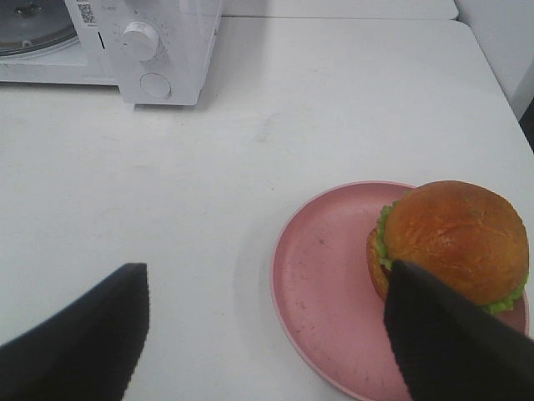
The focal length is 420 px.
1. How far ahead of the fingertips, along the gripper's axis, is the burger, in m?
about 0.149 metres
2. Horizontal alignment with the burger requires moving which way, left or right?
right
3. what correction lines the end effector up with the round pink plate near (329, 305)? horizontal and vertical
[m]
right by 0.058 metres; down by 0.154 metres
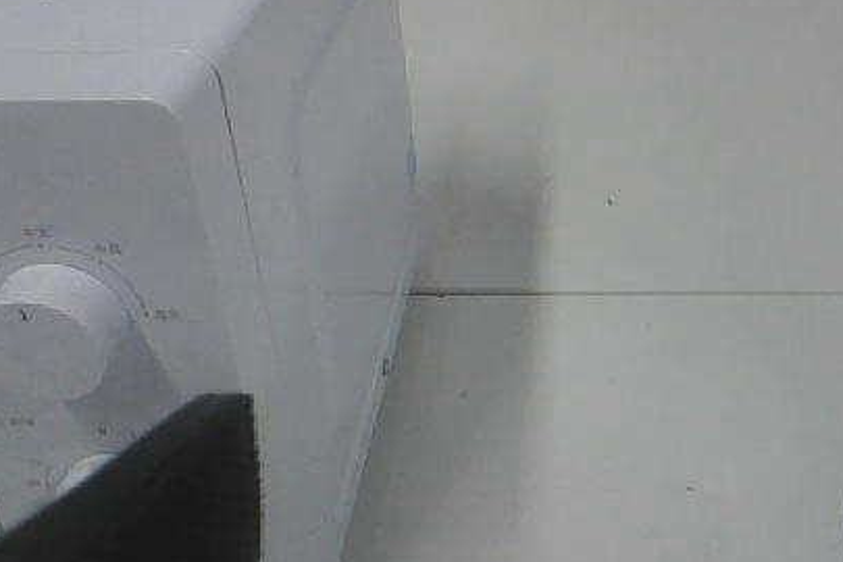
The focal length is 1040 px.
4. How far ahead of the fingertips, along the gripper's axis, is the round button near (50, 327), in m?
about 0.158 metres
5. Horizontal alignment with the round button near (50, 327) requires moving which way, left or right?
left
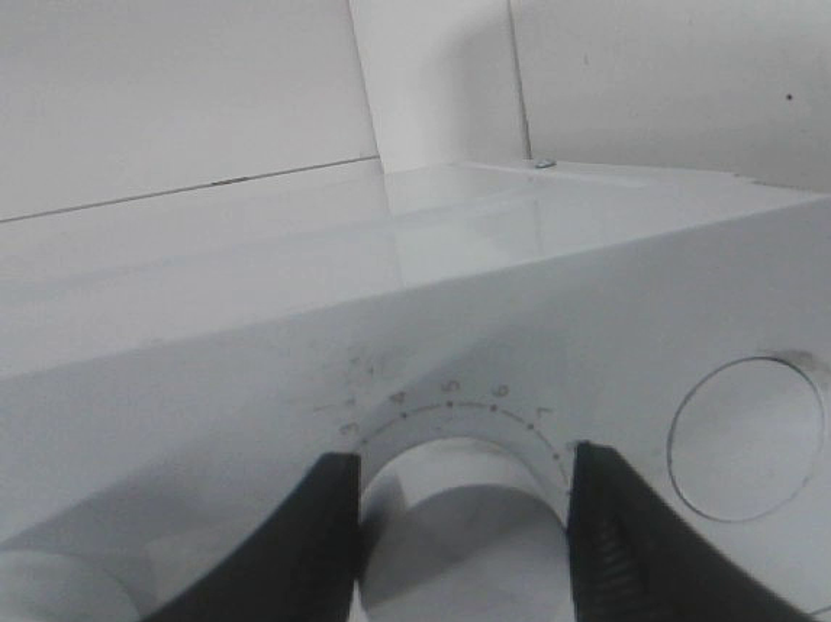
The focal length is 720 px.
6. How far ahead of the fingertips, along the gripper's axis, is the round button near (746, 431), in m?
about 0.028 metres
7. Horizontal alignment with the round button near (746, 431) requires moving which way, left or right?
right
